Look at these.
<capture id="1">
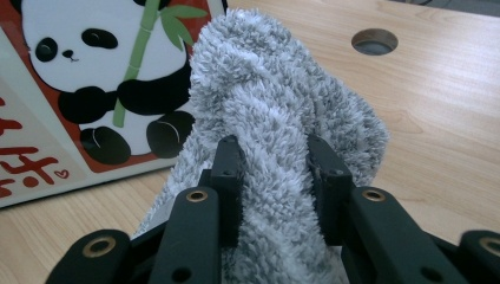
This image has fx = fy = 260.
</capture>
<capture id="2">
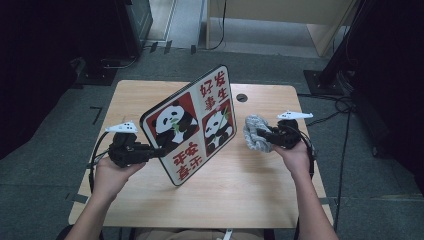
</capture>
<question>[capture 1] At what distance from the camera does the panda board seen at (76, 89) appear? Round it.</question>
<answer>Maybe 19 centimeters.</answer>
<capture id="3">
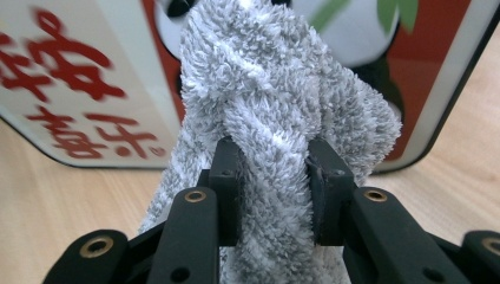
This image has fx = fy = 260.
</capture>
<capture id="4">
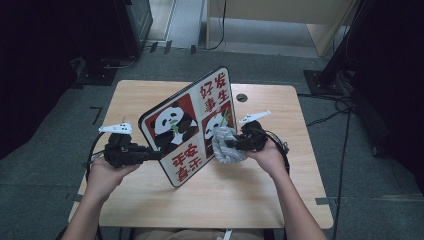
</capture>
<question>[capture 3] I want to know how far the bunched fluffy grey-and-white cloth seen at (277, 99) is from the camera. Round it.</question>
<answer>Roughly 9 centimeters.</answer>
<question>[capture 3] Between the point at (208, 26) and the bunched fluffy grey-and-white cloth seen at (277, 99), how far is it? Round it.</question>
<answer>I get 3 centimeters.</answer>
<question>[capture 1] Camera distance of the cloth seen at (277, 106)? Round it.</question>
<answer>I'd estimate 9 centimeters.</answer>
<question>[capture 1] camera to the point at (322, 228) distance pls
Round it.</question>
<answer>Approximately 8 centimeters.</answer>
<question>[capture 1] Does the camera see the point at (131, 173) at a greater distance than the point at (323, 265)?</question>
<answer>Yes.</answer>
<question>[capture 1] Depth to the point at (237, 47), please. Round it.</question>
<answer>It's 10 centimeters away.</answer>
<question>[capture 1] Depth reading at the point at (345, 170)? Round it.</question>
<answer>The camera is 8 centimeters from the point at (345, 170).</answer>
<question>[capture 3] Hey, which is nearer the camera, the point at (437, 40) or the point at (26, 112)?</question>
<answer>The point at (437, 40) is closer.</answer>
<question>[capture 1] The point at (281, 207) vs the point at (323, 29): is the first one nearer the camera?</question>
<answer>Yes.</answer>
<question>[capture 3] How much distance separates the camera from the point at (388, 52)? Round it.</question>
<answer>It's 11 centimeters away.</answer>
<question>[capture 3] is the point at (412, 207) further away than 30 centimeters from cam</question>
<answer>No.</answer>
